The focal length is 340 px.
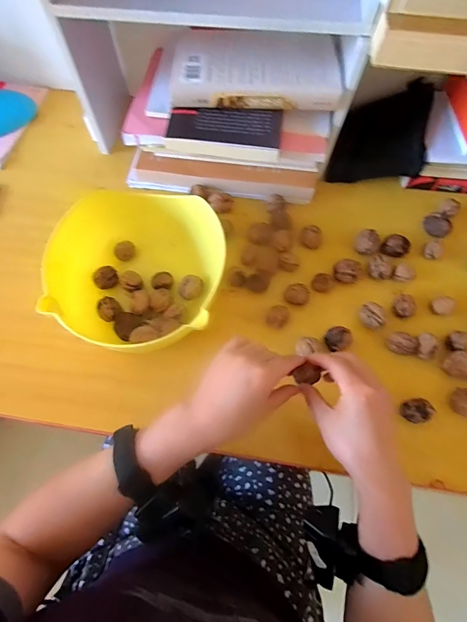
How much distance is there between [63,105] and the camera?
599 mm

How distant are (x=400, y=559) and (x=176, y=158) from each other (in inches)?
21.88

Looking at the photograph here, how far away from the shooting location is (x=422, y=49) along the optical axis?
34.8 cm

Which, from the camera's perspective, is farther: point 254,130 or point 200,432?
point 254,130

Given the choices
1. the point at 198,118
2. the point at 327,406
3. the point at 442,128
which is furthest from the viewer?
the point at 442,128

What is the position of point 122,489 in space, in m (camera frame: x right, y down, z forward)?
(-0.100, 0.159, 0.310)

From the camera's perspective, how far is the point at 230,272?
1.586ft

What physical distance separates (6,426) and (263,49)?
1.21m

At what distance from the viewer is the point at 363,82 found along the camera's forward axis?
553mm

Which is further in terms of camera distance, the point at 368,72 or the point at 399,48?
the point at 368,72

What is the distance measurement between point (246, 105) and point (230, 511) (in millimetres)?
557

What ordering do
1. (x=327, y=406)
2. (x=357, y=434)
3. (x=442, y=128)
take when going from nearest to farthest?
(x=357, y=434)
(x=327, y=406)
(x=442, y=128)

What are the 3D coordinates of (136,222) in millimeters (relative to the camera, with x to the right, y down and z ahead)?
(-143, -130, 490)

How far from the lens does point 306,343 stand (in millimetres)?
438

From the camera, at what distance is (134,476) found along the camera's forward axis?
31.7 cm

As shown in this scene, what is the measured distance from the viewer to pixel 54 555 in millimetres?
316

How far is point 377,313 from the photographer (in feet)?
1.51

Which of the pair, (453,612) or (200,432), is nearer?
(200,432)

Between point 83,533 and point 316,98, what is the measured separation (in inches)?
21.48

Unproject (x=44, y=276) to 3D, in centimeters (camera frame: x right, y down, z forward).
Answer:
(-22.3, -4.1, 39.5)

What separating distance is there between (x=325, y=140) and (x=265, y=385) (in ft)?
1.17

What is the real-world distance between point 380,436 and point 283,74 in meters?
0.43

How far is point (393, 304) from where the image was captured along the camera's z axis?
1.589ft
